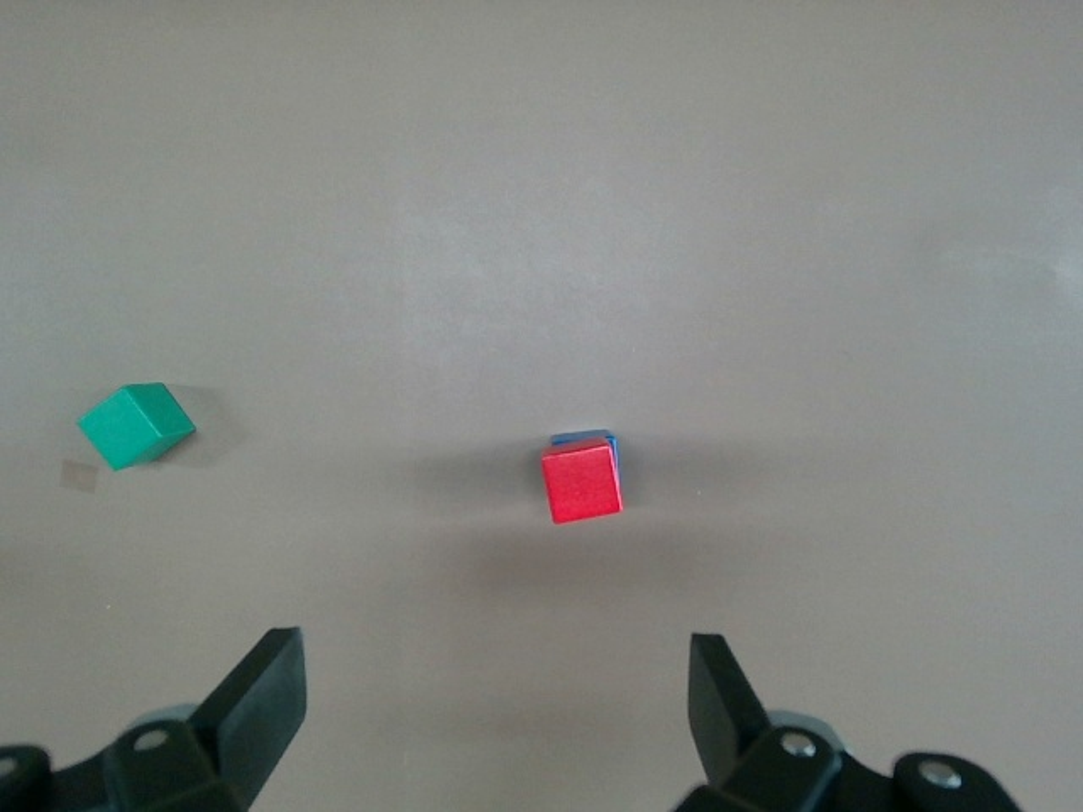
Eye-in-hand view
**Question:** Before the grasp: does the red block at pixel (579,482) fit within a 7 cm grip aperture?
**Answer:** yep

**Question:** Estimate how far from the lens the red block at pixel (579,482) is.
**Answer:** about 17.8 in

